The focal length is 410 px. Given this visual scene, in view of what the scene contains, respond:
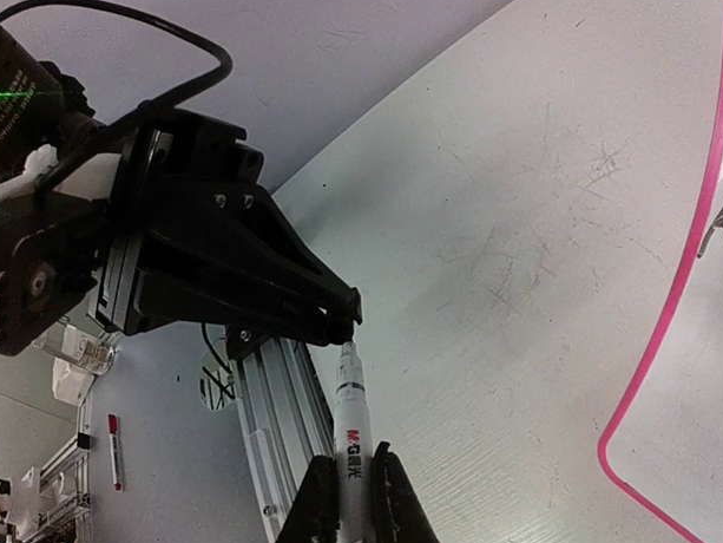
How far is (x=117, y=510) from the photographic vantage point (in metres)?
0.470

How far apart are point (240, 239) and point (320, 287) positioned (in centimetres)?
3.3

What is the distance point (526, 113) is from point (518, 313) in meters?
0.231

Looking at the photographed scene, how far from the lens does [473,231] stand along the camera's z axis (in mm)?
369

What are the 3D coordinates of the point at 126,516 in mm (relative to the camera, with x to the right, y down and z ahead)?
(-339, 358, 451)

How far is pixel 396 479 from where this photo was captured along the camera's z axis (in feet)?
0.263

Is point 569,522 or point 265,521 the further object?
point 265,521

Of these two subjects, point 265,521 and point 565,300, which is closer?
point 565,300

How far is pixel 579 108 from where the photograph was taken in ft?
1.183

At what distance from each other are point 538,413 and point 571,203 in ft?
0.591

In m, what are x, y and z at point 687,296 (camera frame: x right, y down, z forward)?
(0.135, 0.011, 0.132)

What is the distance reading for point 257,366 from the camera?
1.425 ft

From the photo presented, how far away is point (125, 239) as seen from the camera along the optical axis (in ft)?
0.460

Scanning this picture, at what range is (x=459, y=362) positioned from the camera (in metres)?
0.316

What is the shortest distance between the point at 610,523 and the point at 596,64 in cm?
44.9

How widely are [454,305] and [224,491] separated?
0.310 m

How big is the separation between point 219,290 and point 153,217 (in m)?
0.037

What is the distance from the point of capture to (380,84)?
570 mm

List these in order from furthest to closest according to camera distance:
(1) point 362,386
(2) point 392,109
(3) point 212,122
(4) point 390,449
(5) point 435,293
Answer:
(2) point 392,109 > (5) point 435,293 > (4) point 390,449 > (3) point 212,122 > (1) point 362,386

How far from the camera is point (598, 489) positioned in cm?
21.0

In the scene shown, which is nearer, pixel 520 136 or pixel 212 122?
pixel 212 122

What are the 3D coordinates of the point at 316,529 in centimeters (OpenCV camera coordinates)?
(-0.8, 4.7, 6.4)

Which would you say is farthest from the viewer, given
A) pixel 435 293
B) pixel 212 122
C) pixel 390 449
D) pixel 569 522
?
pixel 435 293
